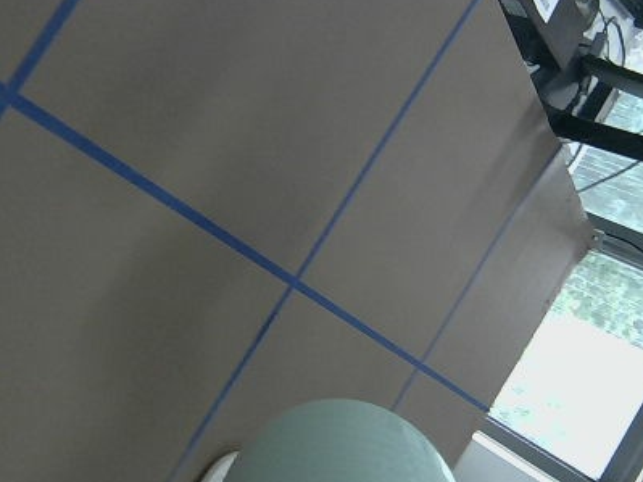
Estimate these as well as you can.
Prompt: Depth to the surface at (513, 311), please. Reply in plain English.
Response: The camera is 49.6 inches from the surface at (513, 311).

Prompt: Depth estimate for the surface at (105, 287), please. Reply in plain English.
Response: About 23.5 inches from the camera.

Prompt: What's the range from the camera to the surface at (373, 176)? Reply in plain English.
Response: Somewhere near 32.0 inches.

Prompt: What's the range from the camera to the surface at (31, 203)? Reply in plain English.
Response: Around 20.1 inches.

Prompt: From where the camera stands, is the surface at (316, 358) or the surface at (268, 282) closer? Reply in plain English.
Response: The surface at (268, 282).

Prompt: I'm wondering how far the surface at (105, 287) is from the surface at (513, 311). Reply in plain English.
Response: Close to 32.6 inches.

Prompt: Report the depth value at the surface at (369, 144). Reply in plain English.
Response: I'd say 30.8 inches.

